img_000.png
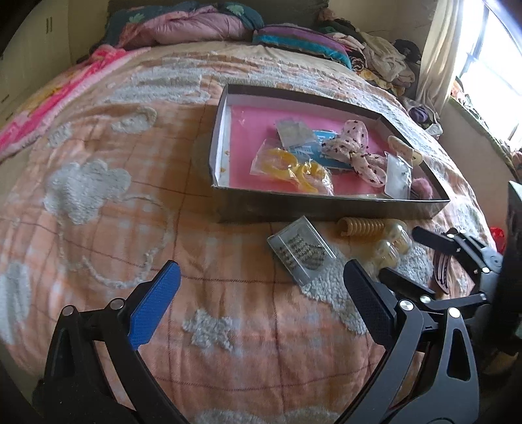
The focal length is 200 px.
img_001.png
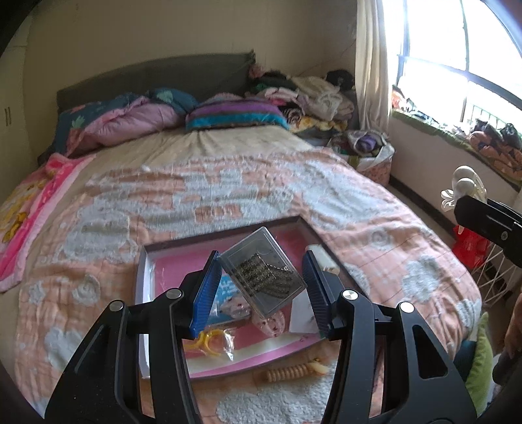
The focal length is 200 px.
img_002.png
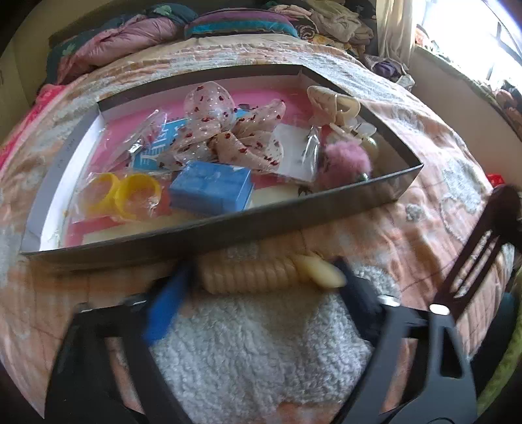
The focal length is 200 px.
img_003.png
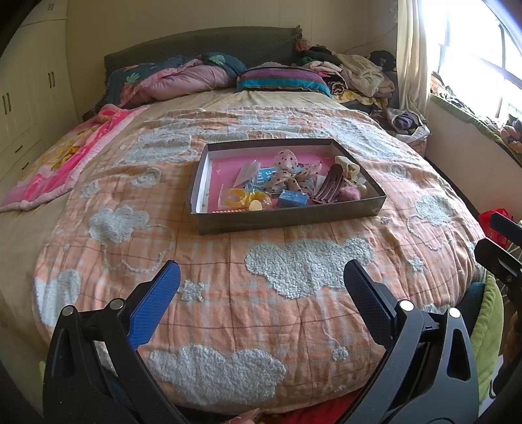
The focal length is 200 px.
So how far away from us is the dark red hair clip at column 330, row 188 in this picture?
12.3 in
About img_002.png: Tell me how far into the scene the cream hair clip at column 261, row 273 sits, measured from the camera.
4.0 in
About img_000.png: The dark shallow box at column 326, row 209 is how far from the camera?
6.2 in
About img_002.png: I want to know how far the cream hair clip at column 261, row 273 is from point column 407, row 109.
13.7 in
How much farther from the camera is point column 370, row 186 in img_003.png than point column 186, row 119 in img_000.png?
3.0 in
